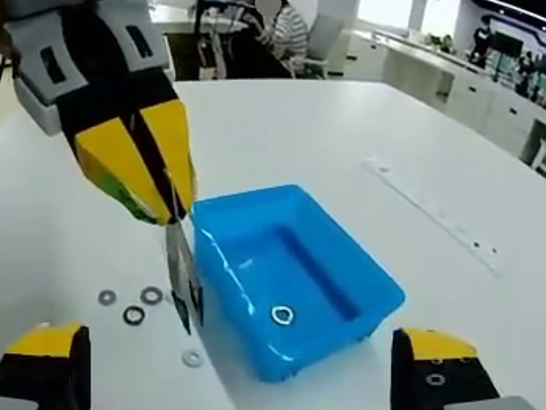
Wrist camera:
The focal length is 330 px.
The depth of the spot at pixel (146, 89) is 0.13 m.
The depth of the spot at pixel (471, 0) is 4.97 m.
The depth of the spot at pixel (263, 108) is 0.67 m.
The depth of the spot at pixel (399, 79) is 3.02 m.
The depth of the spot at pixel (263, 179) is 0.44 m.
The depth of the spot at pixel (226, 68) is 2.29 m.
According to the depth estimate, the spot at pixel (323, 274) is 0.31 m from the camera.
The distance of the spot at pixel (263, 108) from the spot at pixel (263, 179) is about 0.28 m.
